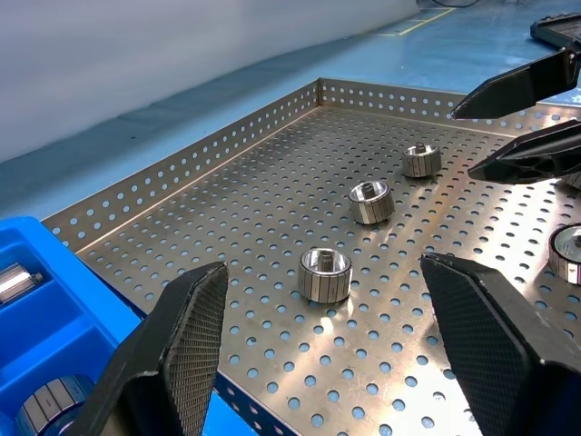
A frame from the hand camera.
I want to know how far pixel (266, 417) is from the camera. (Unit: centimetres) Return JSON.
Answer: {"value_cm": 16.3}
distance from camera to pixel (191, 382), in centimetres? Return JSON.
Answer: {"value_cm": 7.2}
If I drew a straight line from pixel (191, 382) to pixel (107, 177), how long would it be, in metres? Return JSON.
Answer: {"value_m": 0.419}
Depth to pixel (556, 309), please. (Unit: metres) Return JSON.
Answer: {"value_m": 0.216}
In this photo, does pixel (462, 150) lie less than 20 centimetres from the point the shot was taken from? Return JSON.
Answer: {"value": false}
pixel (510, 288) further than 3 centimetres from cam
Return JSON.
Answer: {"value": true}
